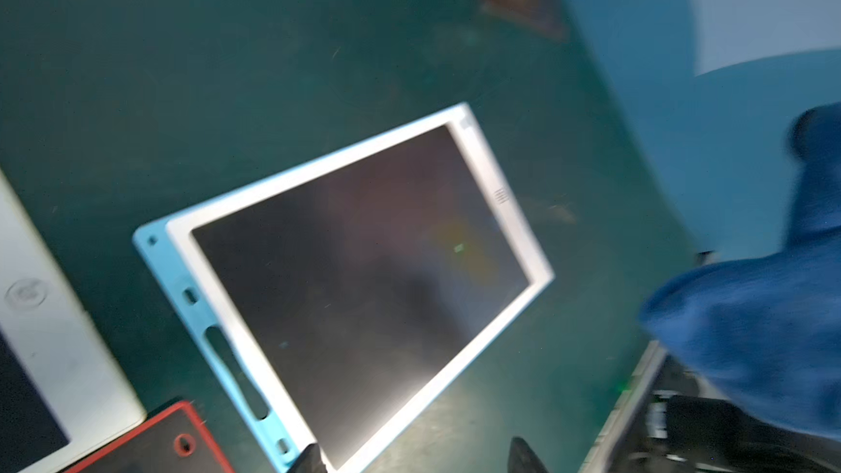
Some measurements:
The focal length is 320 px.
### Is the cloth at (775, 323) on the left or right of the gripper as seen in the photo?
right

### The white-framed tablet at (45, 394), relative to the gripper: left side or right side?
left

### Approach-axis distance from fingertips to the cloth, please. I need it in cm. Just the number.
5.8

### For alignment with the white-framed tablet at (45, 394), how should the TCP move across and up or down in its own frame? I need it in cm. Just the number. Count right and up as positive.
-17.3, -3.1

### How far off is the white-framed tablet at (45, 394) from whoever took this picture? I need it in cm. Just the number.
15.0

